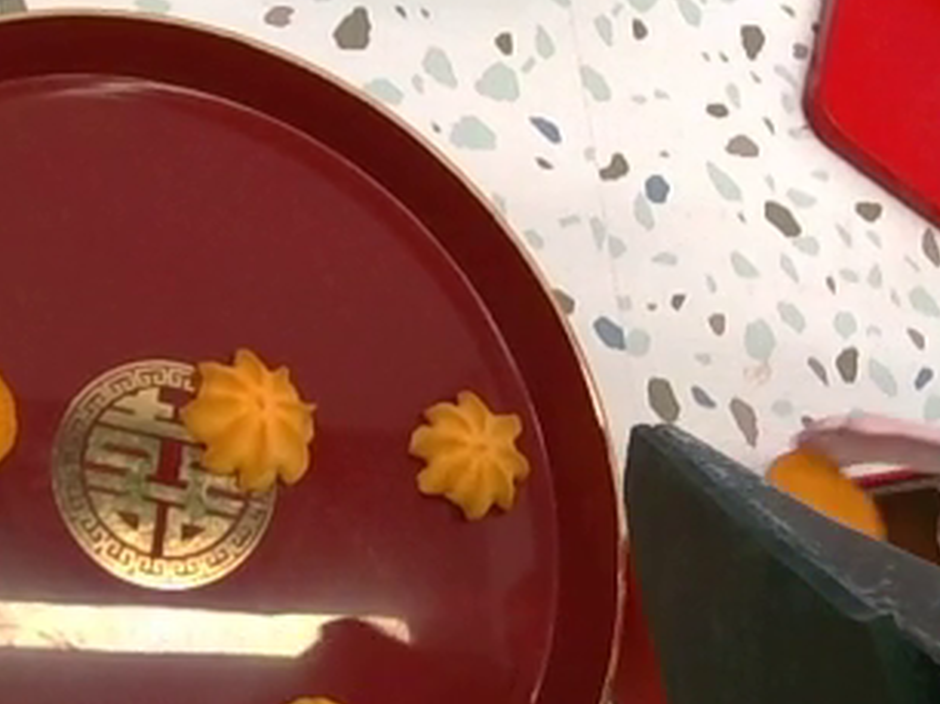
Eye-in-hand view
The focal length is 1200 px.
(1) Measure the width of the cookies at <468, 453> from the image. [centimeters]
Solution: 4.0 cm, roughly.
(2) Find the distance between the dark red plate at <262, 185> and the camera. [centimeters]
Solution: The dark red plate at <262, 185> sits about 42.4 cm away.
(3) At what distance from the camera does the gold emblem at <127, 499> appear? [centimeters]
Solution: Approximately 35.3 cm.
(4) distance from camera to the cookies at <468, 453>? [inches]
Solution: It's 15.7 in away.
